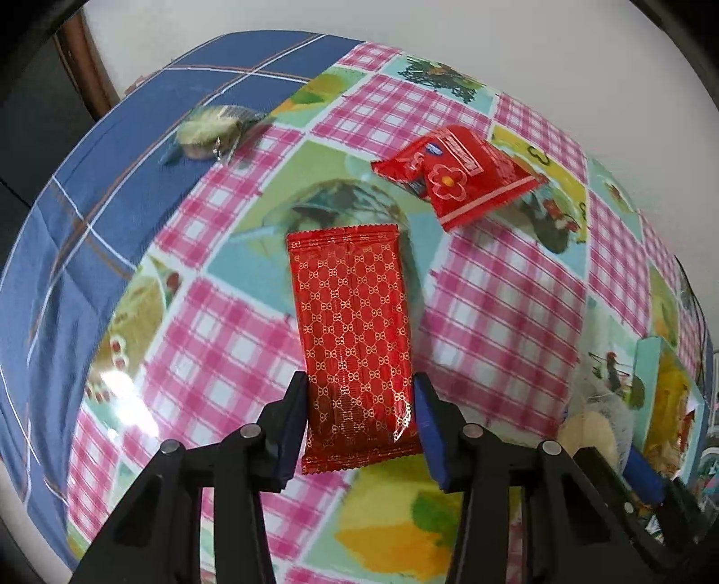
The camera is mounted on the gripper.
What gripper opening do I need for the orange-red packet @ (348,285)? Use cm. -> 4.6
